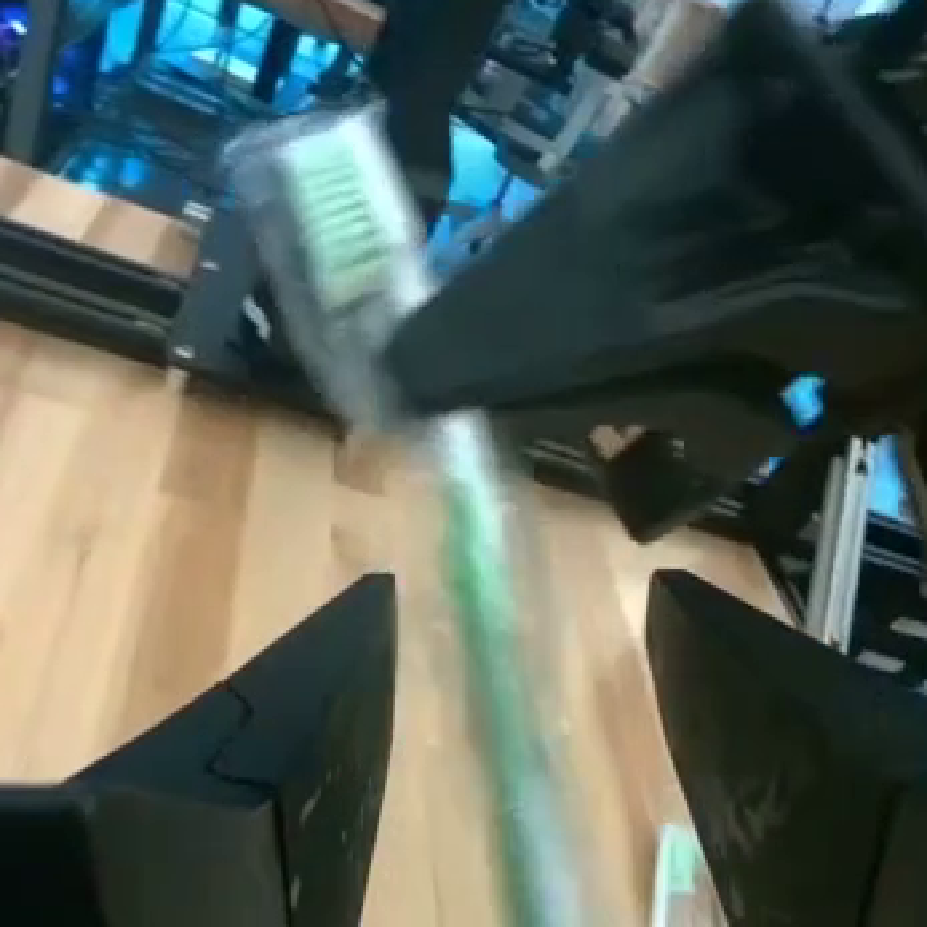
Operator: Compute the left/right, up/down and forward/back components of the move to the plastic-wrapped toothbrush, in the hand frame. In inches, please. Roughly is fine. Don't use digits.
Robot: left by one inch / up by two inches / forward by two inches
